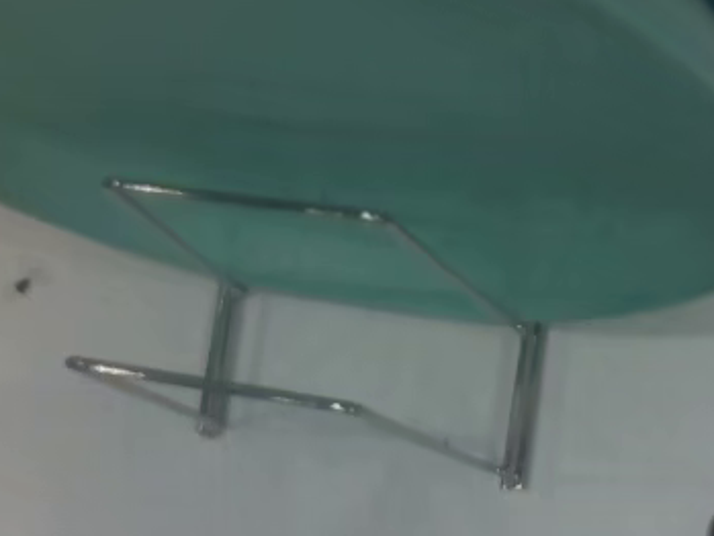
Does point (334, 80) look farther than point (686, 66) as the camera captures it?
Yes

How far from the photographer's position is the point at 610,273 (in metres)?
0.263

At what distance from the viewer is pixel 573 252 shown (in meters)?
0.258

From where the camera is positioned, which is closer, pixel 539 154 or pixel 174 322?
pixel 539 154

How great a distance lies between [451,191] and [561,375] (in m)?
0.092

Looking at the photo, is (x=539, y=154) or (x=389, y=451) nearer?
(x=539, y=154)

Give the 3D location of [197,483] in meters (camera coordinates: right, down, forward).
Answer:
(-0.043, 0.058, 0.336)

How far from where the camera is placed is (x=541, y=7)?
16.3 centimetres

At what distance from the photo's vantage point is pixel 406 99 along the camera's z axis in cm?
20.6

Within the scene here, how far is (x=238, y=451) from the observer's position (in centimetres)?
33.5

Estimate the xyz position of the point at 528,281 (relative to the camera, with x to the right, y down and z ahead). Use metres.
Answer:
(0.039, 0.003, 0.283)

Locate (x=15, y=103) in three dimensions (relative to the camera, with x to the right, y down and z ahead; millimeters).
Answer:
(-68, -33, 256)

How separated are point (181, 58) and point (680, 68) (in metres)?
0.087

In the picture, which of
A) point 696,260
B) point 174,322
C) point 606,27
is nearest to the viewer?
point 606,27

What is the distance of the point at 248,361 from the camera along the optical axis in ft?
1.118

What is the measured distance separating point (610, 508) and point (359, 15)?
0.168 meters

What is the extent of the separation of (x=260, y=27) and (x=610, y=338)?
0.509 feet

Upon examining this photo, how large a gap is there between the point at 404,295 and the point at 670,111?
0.138m

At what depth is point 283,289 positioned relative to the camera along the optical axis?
1.096 ft

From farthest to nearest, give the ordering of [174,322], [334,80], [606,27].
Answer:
[174,322] → [334,80] → [606,27]

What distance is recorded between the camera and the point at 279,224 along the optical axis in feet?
0.948

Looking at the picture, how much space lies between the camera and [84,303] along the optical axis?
35.9cm

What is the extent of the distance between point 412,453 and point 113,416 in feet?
0.281
